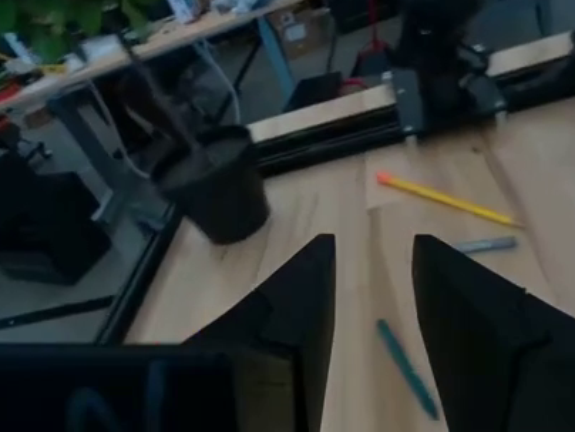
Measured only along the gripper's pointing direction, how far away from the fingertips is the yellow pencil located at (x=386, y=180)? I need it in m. 0.389 m
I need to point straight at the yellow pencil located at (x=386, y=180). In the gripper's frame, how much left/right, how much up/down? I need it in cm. right 4.0 cm / down 12.2 cm
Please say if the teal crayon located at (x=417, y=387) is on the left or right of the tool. right
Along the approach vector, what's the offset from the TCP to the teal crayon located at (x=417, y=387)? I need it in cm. 14.5 cm
